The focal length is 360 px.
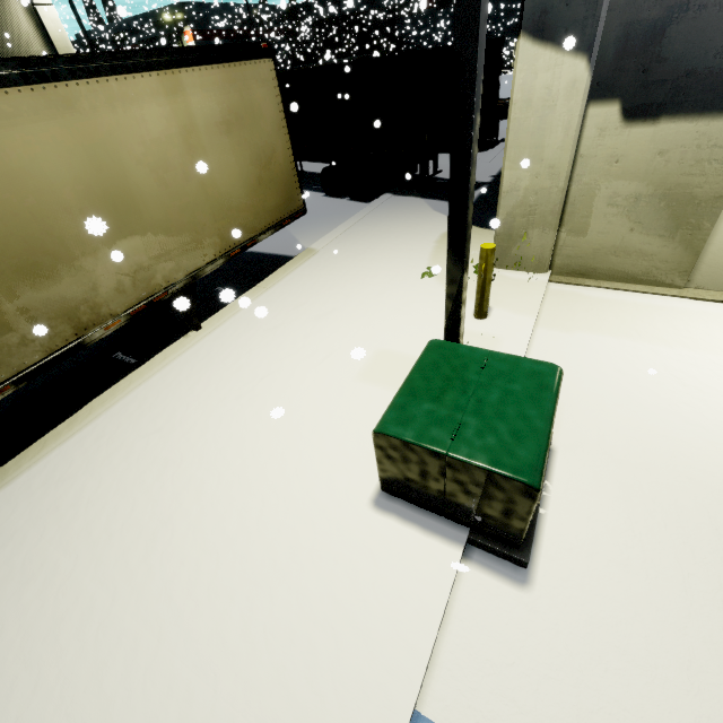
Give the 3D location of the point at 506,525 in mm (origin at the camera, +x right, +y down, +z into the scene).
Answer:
(1182, 1338, 2943)

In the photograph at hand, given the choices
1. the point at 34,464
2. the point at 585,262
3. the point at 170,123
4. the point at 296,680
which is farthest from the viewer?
the point at 585,262

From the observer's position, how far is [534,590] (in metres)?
2.96

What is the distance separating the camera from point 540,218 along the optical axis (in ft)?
19.8

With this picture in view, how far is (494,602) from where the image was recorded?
2.93 metres

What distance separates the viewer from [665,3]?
423cm

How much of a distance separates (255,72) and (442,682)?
27.0 ft

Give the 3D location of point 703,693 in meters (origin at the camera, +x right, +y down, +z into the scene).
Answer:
(2.28, 2.21, 2.41)

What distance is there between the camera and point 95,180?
4402mm

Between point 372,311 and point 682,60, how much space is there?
5.03m

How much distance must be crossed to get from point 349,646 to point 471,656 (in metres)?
0.91

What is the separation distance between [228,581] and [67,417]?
4196 mm

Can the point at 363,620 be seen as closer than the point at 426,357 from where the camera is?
Yes

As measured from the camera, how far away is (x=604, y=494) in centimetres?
351

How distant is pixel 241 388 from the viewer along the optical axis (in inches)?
202

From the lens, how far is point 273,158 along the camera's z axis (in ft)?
22.2

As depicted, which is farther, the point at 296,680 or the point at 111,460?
the point at 111,460

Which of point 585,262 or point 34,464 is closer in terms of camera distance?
point 34,464

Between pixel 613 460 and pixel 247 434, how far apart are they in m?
4.08

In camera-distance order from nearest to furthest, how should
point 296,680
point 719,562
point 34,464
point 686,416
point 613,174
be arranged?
1. point 296,680
2. point 719,562
3. point 686,416
4. point 34,464
5. point 613,174

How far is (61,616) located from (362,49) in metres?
59.6

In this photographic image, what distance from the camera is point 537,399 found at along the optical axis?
305 cm

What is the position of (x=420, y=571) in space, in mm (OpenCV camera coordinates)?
(498, 1758, 3033)
